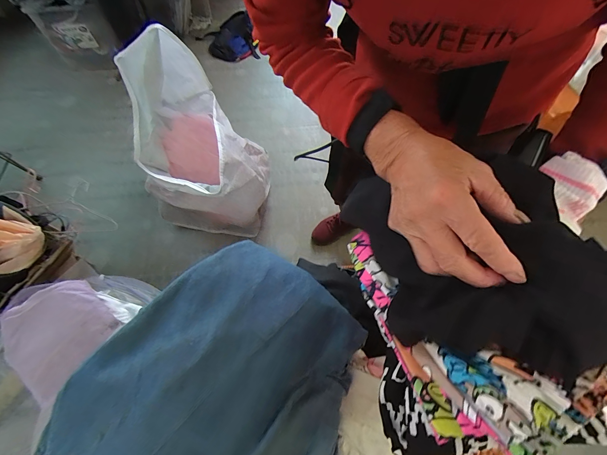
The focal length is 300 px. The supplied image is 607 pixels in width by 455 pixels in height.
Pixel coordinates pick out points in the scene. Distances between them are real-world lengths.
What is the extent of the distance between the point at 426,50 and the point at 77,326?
2.668 ft

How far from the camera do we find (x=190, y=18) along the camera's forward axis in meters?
1.688

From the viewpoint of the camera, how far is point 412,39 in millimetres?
240

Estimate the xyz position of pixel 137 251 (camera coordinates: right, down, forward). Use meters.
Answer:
(-0.649, 0.095, 1.162)

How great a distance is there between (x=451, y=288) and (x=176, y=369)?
0.272 metres

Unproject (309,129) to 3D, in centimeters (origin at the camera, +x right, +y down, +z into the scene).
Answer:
(3.1, -46.7, 140.5)

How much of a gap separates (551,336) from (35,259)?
3.581 ft

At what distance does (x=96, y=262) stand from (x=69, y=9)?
3.992 feet

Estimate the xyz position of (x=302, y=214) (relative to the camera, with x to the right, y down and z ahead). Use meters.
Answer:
(-0.004, -0.049, 1.157)

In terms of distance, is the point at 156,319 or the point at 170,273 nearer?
the point at 156,319

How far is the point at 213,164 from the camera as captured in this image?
1.149 metres

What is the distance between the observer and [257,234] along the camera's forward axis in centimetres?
112.4

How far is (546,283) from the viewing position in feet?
0.667

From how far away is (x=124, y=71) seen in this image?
0.941 metres

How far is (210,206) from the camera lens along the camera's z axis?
34.43 inches

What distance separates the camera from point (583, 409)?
0.200m

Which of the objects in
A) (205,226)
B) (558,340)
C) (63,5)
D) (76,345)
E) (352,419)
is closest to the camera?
(558,340)

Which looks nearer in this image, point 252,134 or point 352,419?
point 352,419

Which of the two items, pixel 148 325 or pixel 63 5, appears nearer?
pixel 148 325

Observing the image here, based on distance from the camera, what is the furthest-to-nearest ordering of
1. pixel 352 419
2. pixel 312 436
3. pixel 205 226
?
pixel 205 226, pixel 352 419, pixel 312 436

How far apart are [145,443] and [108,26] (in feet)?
6.839

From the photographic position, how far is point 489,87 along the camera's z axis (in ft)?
1.046

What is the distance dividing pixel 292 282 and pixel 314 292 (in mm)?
34
